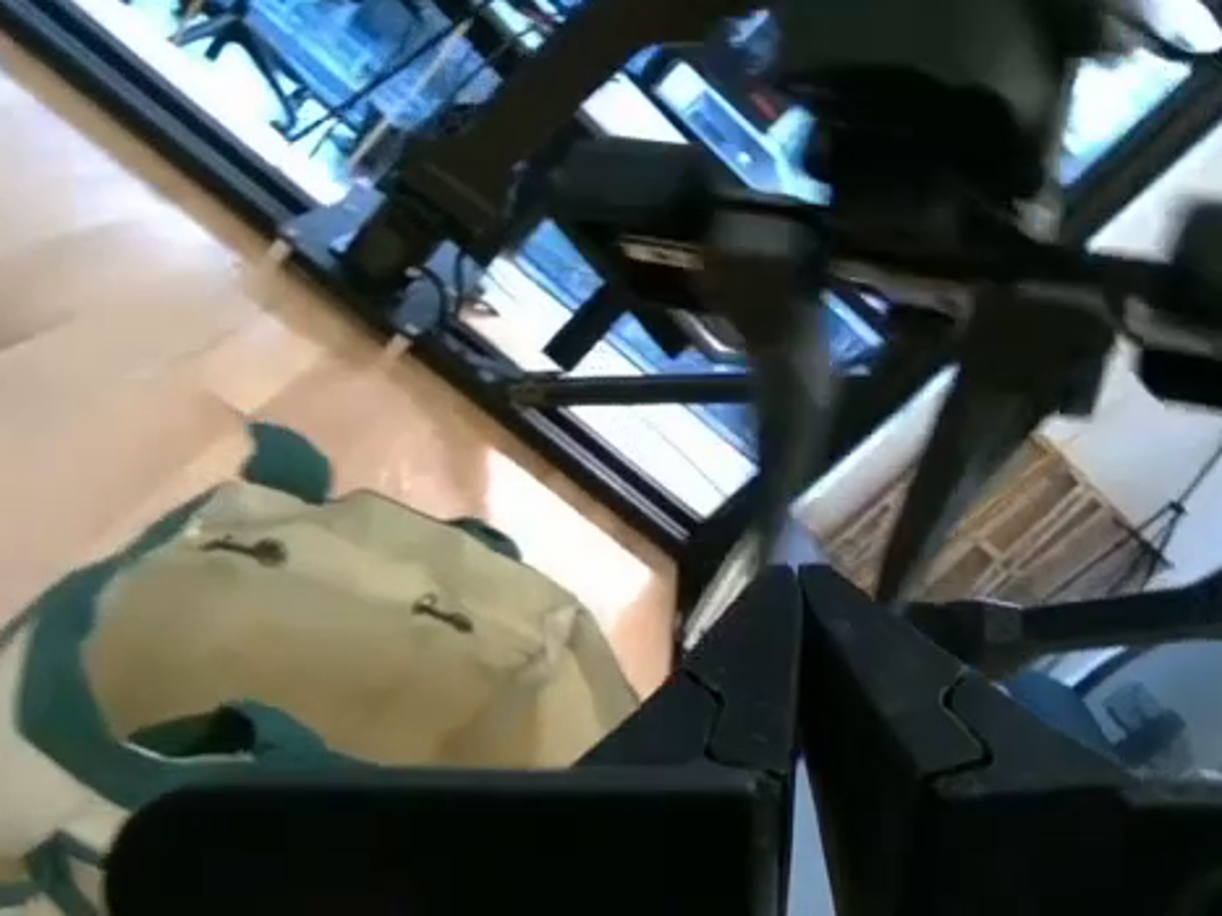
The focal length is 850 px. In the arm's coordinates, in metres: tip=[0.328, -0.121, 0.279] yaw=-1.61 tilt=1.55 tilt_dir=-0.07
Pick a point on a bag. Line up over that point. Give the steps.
Bag: pixel (260, 655)
Spot straight below the gripper: below the image
Error right in the image ≈ -0.035 m
Error up in the image ≈ 0.134 m
Image right, in the arm's axes = (cos(yaw), sin(yaw)) = (cos(-1.61), sin(-1.61)) = (-0.039, -0.999)
Image up, in the arm's axes = (-sin(yaw), cos(yaw)) = (0.999, -0.039)
Move = error right × image right + error up × image up = -0.035 × (-0.039, -0.999) + 0.134 × (0.999, -0.039) = (0.135, 0.030) m
Target = tip + move = (0.328, -0.121) + (0.135, 0.030) = (0.463, -0.091) m
Length of the move = √(0.135² + 0.030²) = 0.138 m
Lined up already (within 0.02 m)? 0.138 ≥ 0.02, so no
